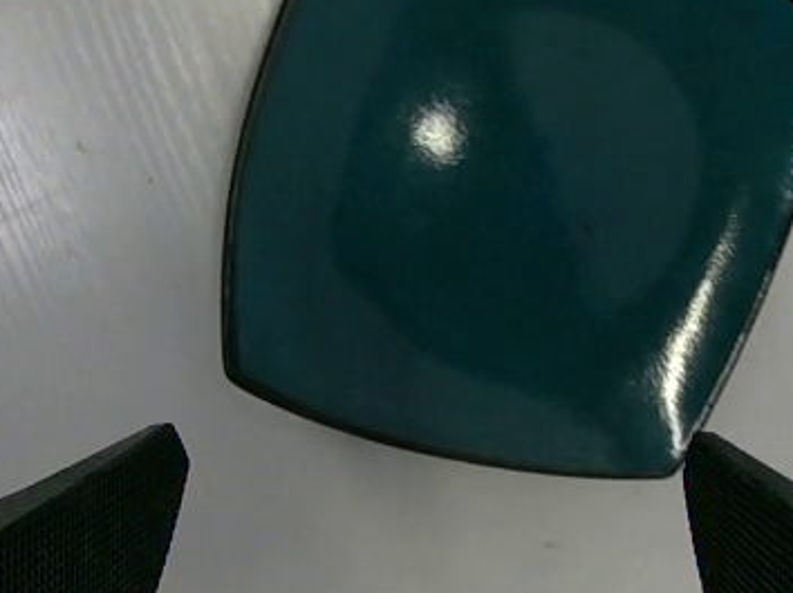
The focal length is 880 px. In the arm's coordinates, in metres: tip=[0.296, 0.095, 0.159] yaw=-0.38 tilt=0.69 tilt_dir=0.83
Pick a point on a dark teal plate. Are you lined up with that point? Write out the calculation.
Dark teal plate: pixel (525, 157)
Spot straight below the gripper: (330, 296)
Offset right in the image ≈ 0.063 m
Offset up in the image ≈ 0.042 m
Image right, in the arm's axes = (cos(yaw), sin(yaw)) = (cos(-0.38), sin(-0.38)) = (0.929, -0.371)
Image up, in the arm's axes = (-sin(yaw), cos(yaw)) = (0.371, 0.929)
Move = offset right · image right + offset up · image up = 0.063 · (0.929, -0.371) + 0.042 · (0.371, 0.929) = (0.074, 0.016) m
New position = tip + move = (0.296, 0.095) + (0.074, 0.016) = (0.370, 0.111) m
Length of the move = √(0.074² + 0.016²) = 0.076 m
Lined up (within 0.02 m)? 0.076 ≥ 0.02, so no
